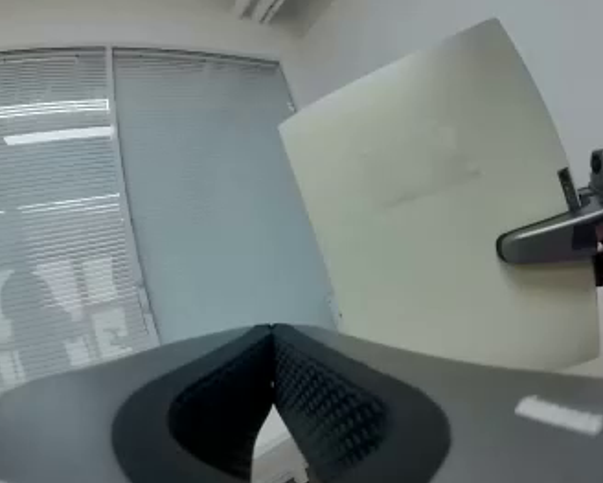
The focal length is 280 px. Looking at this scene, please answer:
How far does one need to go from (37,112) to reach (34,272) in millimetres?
700

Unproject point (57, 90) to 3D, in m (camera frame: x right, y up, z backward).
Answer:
(-1.120, 0.656, -0.877)

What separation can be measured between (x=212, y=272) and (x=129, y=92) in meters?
0.992

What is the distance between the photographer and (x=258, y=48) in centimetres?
167.9

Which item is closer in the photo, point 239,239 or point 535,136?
point 535,136

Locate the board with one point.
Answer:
(438, 206)

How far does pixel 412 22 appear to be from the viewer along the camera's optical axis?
1.276 metres

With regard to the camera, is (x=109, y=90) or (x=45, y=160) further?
(x=109, y=90)

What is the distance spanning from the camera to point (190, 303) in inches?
44.13

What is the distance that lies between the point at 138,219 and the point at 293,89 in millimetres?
1390

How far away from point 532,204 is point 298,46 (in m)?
2.312

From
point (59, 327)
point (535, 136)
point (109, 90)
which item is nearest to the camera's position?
point (535, 136)

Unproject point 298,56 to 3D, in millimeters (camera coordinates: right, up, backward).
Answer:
(-3, 1470, -1899)

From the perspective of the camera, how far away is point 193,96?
4.321ft

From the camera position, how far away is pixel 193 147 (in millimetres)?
1265

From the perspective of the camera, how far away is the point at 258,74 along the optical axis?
1.632 meters

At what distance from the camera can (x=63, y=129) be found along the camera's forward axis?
0.889 metres

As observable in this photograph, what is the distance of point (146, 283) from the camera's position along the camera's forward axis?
1.030 meters
